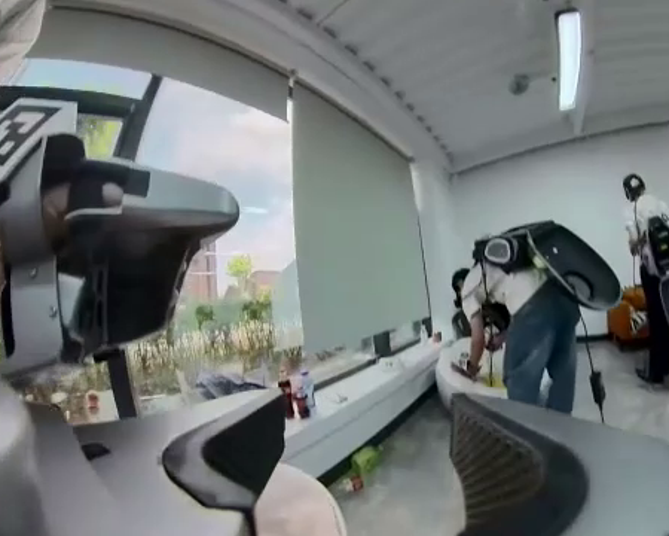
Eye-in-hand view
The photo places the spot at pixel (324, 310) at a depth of 1.31 m.
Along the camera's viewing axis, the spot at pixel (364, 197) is 1.78 m out.
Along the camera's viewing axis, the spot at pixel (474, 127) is 2.30 m out.
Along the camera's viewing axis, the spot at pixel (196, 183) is 0.13 m out.
